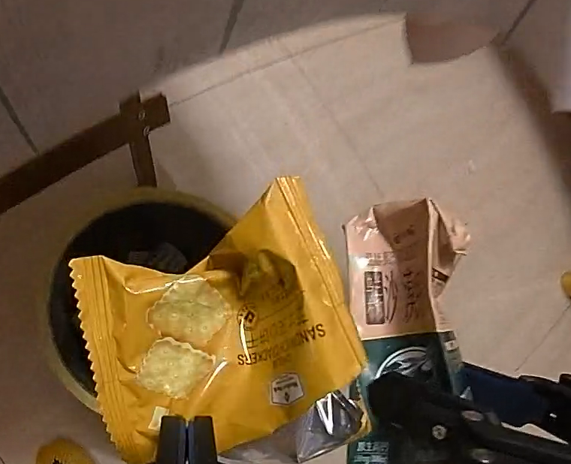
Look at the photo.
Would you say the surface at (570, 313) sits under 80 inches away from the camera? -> Yes.
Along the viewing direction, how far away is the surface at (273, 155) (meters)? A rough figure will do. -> 0.83 meters.
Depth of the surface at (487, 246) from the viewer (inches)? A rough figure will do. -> 39 inches.
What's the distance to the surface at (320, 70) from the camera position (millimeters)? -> 914 millimeters.
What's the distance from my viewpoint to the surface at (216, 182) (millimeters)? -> 781 millimeters.
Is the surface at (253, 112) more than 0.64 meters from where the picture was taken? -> Yes.
